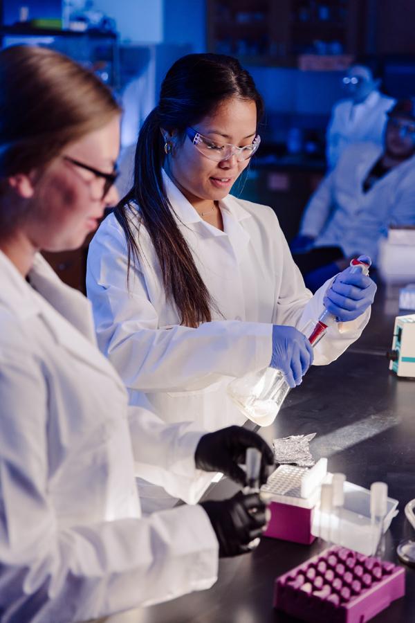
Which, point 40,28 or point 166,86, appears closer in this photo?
point 166,86

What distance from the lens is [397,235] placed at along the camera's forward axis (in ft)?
10.6

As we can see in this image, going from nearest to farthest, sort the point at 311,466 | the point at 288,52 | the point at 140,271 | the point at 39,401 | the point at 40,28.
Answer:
the point at 39,401 < the point at 311,466 < the point at 140,271 < the point at 40,28 < the point at 288,52

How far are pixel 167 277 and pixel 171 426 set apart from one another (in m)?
0.66

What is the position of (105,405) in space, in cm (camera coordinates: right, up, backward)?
(-14, -13, -100)

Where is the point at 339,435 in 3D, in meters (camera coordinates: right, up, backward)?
(0.31, -0.29, -1.72)

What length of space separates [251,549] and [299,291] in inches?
46.2

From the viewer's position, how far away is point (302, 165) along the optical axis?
21.2ft

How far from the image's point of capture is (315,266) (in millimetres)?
4660

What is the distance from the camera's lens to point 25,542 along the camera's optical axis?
0.88 metres

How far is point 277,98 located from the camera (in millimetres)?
7168

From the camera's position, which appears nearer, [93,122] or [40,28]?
[93,122]

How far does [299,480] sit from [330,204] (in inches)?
158

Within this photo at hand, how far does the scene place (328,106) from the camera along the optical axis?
7051mm

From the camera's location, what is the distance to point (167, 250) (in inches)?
72.9

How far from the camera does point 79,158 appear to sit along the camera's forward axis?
976mm

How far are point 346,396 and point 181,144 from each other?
2.65 ft

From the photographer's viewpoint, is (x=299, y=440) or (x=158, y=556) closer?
(x=158, y=556)

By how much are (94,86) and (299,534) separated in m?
0.79

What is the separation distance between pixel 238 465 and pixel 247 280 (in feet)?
2.96

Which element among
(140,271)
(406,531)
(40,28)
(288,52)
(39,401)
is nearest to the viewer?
(39,401)

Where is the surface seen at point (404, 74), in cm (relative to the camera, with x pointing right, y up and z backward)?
(171, 206, -639)

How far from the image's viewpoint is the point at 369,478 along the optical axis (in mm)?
1495
